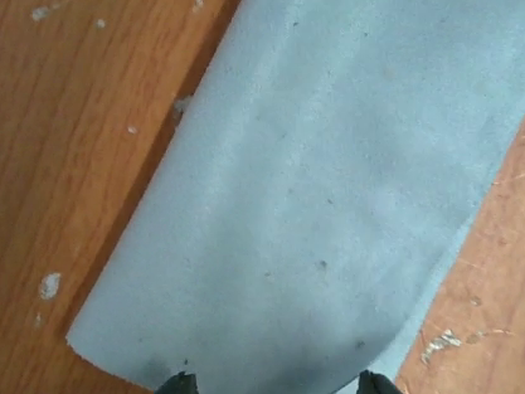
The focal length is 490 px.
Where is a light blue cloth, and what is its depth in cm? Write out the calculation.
Position in the image: (290, 246)
Endpoints: (215, 58), (479, 205)
Size in pixels = √((479 − 215)² + (205 − 58)²) = 302 px
True size ≈ 6.4 cm
Distance = focal length × true size ÷ size in pixels = 490 × 6.4 ÷ 302 = 10.4 cm
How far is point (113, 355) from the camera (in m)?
0.10
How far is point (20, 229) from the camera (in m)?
0.10
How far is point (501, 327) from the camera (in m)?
0.11
